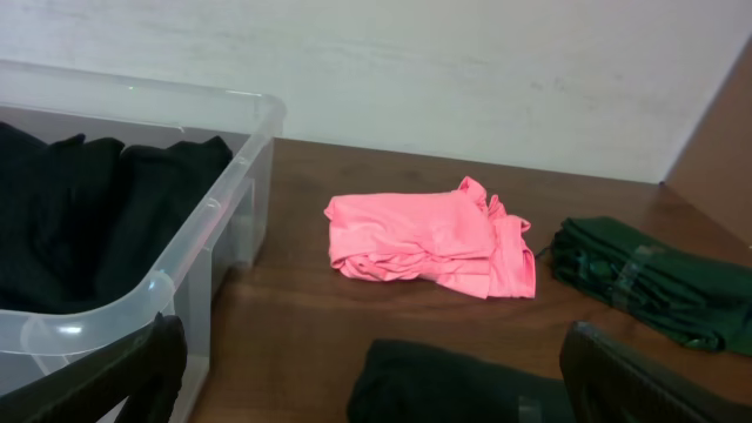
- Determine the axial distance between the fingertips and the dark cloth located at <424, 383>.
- 0.106 m
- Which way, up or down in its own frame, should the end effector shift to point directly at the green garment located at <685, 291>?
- down
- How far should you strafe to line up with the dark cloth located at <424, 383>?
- right: 0.033 m
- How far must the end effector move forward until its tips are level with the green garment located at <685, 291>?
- 0.199 m
